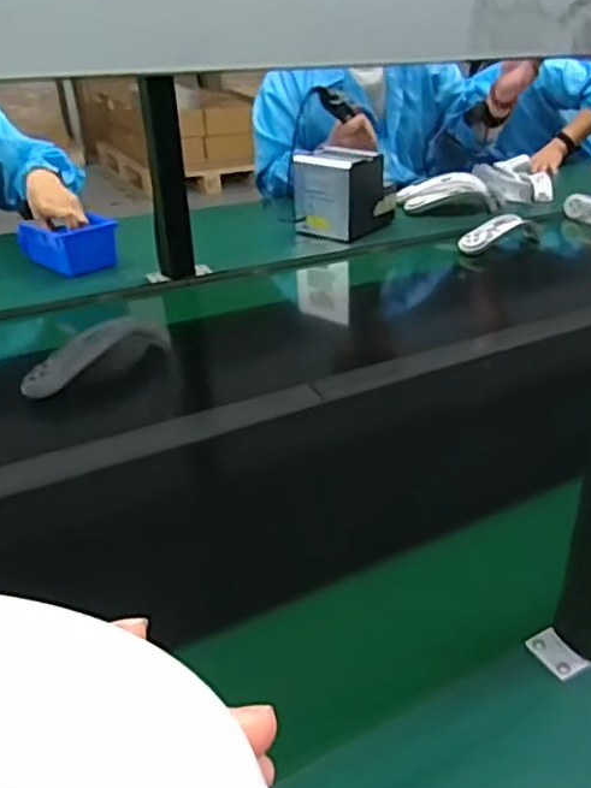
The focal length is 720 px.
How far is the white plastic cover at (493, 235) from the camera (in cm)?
138.3
